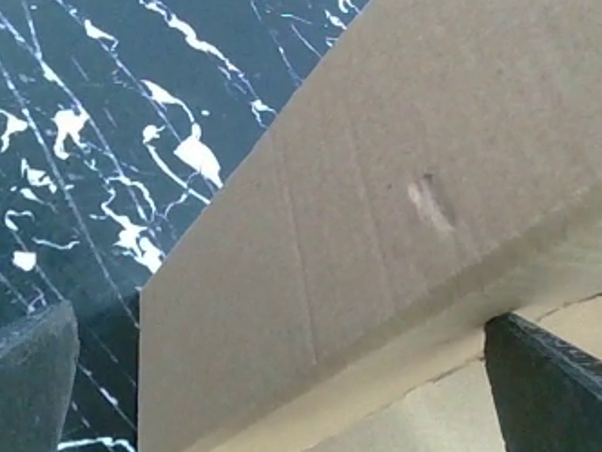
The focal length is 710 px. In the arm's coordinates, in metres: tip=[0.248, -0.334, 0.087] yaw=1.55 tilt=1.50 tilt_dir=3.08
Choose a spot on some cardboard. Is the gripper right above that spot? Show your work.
Cardboard: at (553, 120)
Spot straight below the gripper: (283, 332)
Error right in the picture ≈ 0.003 m
Error up in the picture ≈ 0.003 m
Picture right, in the arm's axes = (cos(yaw), sin(yaw)) = (cos(1.55), sin(1.55)) = (0.021, 1.000)
Picture up, in the arm's axes = (-sin(yaw), cos(yaw)) = (-1.000, 0.021)
Move = error right × picture right + error up × picture up = 0.003 × (0.021, 1.000) + 0.003 × (-1.000, 0.021) = (-0.003, 0.003) m
Goal = tip + move = (0.248, -0.334) + (-0.003, 0.003) = (0.245, -0.331) m
Length of the move = √((-0.003)² + 0.003²) = 0.004 m
Lined up (within 0.02 m)? 0.004 < 0.02, so yes
